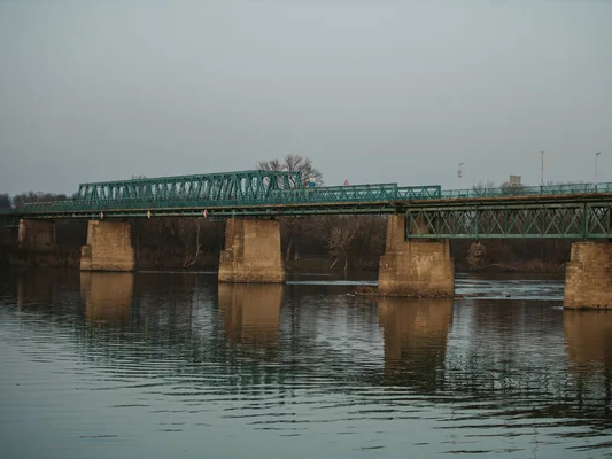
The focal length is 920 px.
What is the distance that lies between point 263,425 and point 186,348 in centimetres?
1581

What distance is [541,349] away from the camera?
4104cm

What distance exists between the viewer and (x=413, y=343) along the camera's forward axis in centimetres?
4253

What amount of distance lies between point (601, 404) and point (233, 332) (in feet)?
74.0

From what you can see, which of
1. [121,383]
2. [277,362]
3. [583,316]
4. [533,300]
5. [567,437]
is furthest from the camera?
[533,300]

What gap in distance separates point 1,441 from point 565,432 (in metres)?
13.9

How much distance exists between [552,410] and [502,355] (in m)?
12.6

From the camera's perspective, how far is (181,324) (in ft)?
165

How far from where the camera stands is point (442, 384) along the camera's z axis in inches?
1206

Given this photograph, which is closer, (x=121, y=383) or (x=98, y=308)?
(x=121, y=383)

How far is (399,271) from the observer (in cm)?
7365

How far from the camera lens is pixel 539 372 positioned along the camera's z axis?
1338 inches

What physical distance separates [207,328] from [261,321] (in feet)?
16.9

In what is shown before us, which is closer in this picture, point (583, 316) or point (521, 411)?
point (521, 411)

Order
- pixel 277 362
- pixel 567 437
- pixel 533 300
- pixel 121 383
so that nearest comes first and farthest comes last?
pixel 567 437
pixel 121 383
pixel 277 362
pixel 533 300

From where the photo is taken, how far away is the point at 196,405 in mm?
26172

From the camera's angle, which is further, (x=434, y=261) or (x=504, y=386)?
(x=434, y=261)

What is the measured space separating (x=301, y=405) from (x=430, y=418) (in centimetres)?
380

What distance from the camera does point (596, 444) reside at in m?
22.2

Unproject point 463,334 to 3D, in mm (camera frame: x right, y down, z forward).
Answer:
(8016, 5354, 47015)

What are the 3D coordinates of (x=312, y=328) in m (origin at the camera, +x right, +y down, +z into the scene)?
(0.36, 5.24, 48.81)

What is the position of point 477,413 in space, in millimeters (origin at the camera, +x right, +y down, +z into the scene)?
(4790, 5160, 25825)

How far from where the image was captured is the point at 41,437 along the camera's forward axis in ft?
72.1
